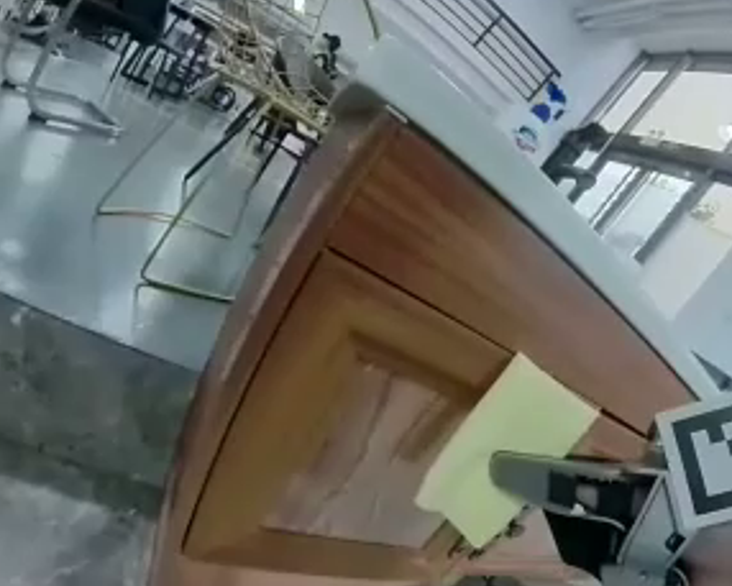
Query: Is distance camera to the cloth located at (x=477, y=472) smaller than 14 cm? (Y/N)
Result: N
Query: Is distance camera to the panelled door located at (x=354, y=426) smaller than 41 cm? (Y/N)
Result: Y
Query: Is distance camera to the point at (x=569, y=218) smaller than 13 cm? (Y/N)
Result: N
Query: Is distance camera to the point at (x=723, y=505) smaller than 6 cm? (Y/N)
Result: N
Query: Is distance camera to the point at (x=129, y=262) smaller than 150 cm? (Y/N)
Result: Y
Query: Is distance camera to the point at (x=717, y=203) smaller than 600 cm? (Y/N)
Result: Y
